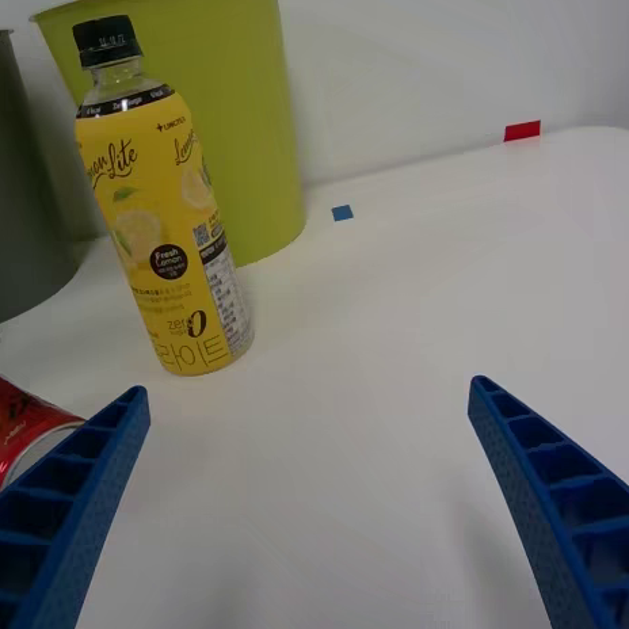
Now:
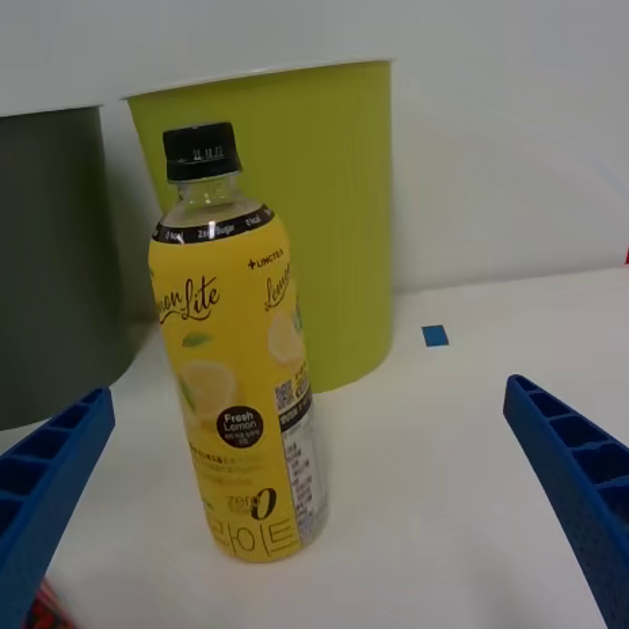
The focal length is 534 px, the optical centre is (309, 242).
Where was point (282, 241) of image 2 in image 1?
[184, 111]
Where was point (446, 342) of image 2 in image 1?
[352, 215]
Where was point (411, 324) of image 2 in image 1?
[322, 208]
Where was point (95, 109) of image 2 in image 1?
[5, 33]
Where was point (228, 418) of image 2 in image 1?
[158, 255]
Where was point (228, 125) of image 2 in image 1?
[126, 18]
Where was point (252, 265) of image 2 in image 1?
[160, 128]
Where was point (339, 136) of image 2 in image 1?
[232, 35]
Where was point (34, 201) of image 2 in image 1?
out of view
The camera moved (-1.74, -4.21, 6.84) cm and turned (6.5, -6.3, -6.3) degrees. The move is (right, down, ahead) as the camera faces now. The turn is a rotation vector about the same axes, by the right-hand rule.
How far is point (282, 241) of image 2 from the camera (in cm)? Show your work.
Same point in image 1: (184, 111)
Lens distortion: small
With the camera's turn undone = (184, 111) rotated by (-6.5, 6.3, 6.3) degrees = (258, 166)
Disparity in y = 166 - 241 = -75 px
Pixels from centre = 166 - 242 = -76 px
Depth = (focal length * move down - pixels from centre * move ahead) / disparity = (534 * (-4.21) - (-76) * 6.84) / (-75) = (-2248.14 - (-519.84)) / (-75) = -1728.3 / (-75) = 23.0 cm
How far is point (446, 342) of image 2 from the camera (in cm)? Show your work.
Same point in image 1: (352, 215)
Lens distortion: small
With the camera's turn undone = (352, 215) rotated by (-6.5, 6.3, 6.3) degrees = (411, 284)
Disparity in y = 284 - 342 = -58 px
Pixels from centre = 284 - 242 = 42 px
Depth = (focal length * move down - pixels from centre * move ahead) / disparity = (534 * (-4.21) - 42 * 6.84) / (-58) = (-2248.14 - 287.28) / (-58) = -2535.42 / (-58) = 43.7 cm
